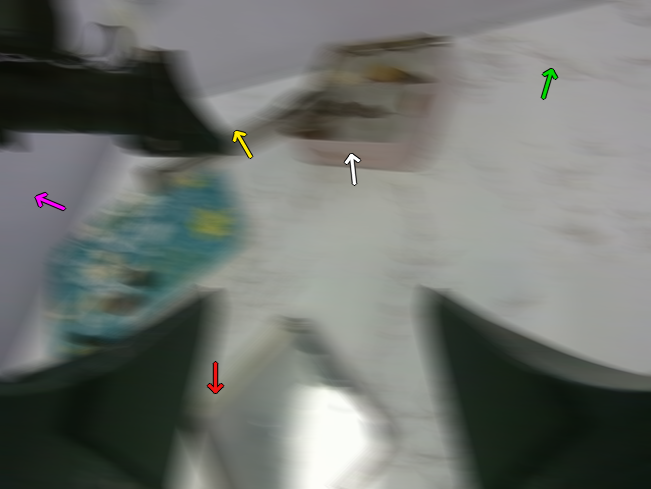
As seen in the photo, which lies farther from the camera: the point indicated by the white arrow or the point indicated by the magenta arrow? The point indicated by the magenta arrow
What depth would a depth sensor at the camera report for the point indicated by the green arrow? 487 millimeters
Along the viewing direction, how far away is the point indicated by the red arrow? 489 millimeters
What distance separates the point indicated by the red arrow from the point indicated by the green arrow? 576 millimeters
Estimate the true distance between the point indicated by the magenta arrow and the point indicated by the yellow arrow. 561 millimeters
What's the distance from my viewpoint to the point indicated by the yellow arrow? 471 millimeters
